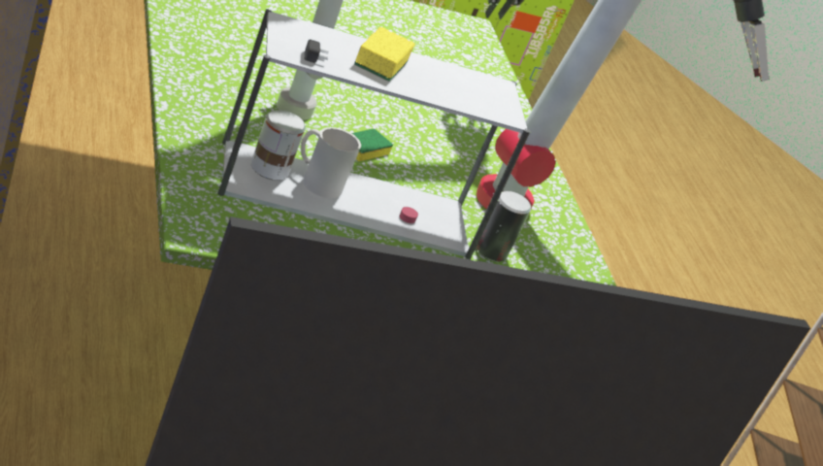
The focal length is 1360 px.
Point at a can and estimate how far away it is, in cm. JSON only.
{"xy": [504, 227], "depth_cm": 249.4}
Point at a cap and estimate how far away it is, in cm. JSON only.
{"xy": [409, 215], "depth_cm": 252.2}
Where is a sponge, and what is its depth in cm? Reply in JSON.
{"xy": [372, 145], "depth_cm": 268.2}
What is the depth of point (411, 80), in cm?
237.3
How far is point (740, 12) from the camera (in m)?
2.74
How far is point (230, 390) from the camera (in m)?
1.93
